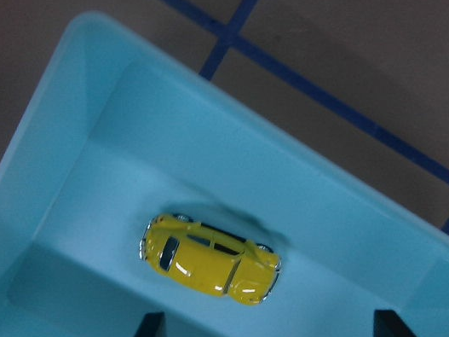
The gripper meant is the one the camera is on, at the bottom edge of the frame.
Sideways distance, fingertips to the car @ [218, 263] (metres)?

0.027 metres to the left.

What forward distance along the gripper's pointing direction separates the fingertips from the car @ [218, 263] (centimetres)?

12.9 centimetres.

